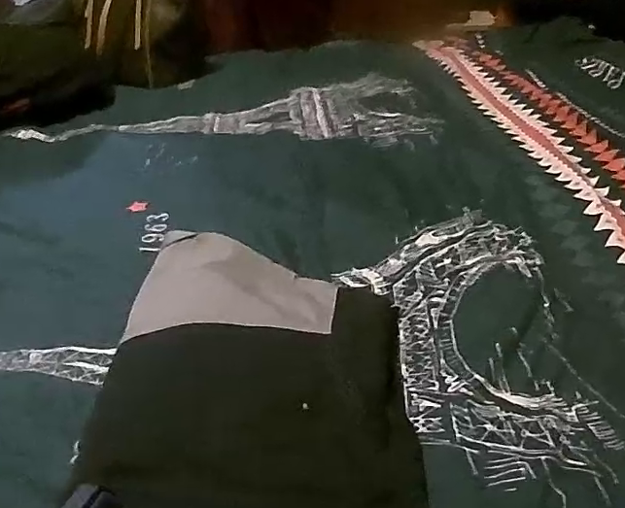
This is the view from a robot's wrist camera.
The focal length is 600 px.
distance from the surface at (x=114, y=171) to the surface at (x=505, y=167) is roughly 56.0 centimeters
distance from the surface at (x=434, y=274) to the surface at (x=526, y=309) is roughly 10.2 centimeters
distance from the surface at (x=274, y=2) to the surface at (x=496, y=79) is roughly 69.9 centimeters
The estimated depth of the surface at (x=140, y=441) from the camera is 43.1 centimeters.
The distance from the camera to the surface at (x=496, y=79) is 108.1 centimeters.
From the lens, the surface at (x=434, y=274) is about 59.6 centimeters away.
